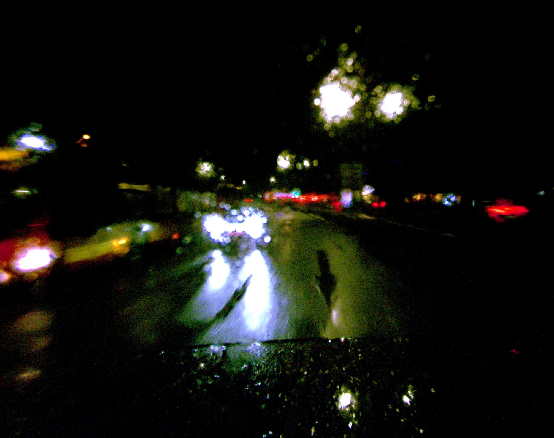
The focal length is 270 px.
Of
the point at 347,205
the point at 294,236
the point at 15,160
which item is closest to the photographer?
the point at 15,160

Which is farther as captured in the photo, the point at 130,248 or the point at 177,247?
the point at 177,247

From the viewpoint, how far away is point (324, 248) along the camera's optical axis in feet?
31.5

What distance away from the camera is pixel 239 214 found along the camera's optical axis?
508 inches

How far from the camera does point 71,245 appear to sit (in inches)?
238

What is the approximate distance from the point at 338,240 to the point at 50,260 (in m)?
9.02

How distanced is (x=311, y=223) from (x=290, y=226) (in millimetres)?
2533

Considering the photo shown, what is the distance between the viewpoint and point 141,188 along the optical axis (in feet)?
28.1

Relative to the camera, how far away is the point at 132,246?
7746 millimetres

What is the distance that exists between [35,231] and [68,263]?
866 mm

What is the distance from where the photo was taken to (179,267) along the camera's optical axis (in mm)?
8125

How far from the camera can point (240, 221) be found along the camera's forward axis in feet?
34.5

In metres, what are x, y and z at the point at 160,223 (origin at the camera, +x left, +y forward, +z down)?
(3.71, 9.40, 0.13)

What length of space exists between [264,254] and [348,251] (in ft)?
9.23

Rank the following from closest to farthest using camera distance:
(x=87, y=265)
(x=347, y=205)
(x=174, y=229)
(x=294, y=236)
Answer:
(x=87, y=265) → (x=174, y=229) → (x=294, y=236) → (x=347, y=205)

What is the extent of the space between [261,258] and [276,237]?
4696 millimetres

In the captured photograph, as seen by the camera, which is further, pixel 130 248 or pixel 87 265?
pixel 130 248

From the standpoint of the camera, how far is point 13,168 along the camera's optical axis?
5713mm

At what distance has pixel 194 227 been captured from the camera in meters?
12.1

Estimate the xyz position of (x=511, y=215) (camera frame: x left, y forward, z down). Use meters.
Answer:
(-12.17, 12.59, -0.15)

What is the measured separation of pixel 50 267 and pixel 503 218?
1795 cm

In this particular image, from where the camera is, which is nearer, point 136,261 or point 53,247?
point 53,247

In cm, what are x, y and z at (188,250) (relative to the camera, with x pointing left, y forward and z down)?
(327, 1086, 115)
